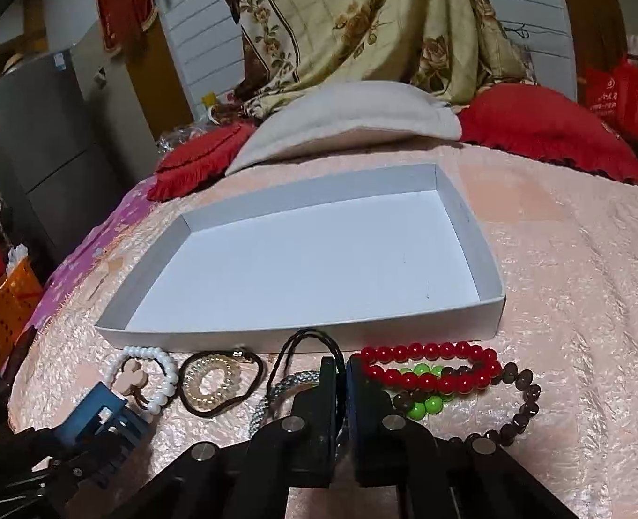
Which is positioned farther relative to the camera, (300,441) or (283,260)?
(283,260)

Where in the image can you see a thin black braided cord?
[307, 333]

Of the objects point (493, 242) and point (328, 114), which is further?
point (328, 114)

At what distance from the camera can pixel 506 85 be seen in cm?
43.0

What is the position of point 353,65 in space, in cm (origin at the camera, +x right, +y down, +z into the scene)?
(10.6, -65.7, 81.1)

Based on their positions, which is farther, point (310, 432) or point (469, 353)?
point (469, 353)

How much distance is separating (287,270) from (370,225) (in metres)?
0.090

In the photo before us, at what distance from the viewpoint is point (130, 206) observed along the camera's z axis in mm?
720

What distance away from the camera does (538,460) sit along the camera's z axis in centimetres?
8.0

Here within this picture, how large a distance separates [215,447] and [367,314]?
0.452ft

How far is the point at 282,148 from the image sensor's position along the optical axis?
48.7 cm

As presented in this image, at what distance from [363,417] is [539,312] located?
146 mm

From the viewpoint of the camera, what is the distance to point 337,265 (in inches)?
9.26

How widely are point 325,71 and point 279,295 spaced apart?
0.963 metres

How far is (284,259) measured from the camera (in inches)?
10.33

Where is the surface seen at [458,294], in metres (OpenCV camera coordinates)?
(0.094, 0.022, 0.177)

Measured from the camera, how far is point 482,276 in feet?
0.547

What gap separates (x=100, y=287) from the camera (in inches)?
14.46
